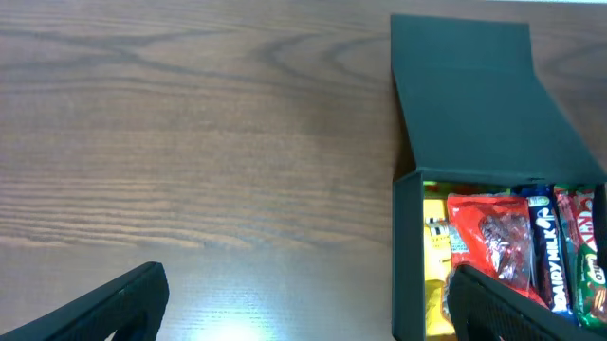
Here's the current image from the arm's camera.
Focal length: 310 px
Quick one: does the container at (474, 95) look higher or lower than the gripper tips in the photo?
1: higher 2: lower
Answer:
1
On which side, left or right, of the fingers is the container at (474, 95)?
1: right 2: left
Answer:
1
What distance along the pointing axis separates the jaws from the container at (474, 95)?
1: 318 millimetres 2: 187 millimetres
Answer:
1
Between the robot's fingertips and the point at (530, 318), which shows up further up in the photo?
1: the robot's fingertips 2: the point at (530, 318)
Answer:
1
